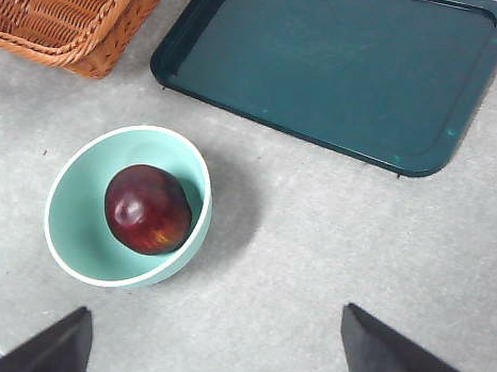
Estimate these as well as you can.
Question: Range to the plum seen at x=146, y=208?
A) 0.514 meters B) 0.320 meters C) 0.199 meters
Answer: B)

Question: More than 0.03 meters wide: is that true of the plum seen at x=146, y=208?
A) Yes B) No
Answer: A)

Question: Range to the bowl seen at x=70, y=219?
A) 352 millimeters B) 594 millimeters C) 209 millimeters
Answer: A)

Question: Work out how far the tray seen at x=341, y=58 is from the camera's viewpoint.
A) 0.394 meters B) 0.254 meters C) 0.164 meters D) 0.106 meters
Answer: A)

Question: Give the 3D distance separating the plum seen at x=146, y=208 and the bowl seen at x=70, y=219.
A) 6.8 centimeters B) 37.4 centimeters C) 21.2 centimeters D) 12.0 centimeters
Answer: A)

